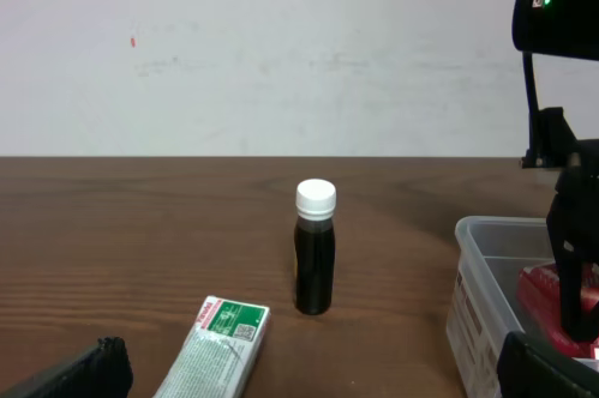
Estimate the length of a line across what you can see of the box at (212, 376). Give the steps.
Real size ≈ 4.9 cm
Edges: (178, 356), (241, 393)
Size in pixels = sqrt((241 - 178)^2 + (393 - 356)^2) = 73 px
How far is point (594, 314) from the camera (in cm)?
20.6
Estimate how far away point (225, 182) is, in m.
0.539
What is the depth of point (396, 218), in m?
0.469
